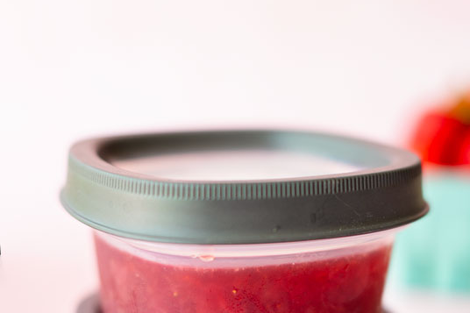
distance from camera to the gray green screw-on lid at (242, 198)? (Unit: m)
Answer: 0.240 meters.
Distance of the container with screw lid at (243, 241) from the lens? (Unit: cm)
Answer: 24.0 centimeters.
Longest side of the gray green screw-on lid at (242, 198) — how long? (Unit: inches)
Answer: 3.2 inches.
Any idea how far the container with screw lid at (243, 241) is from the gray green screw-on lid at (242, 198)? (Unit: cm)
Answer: 1.0 centimeters.
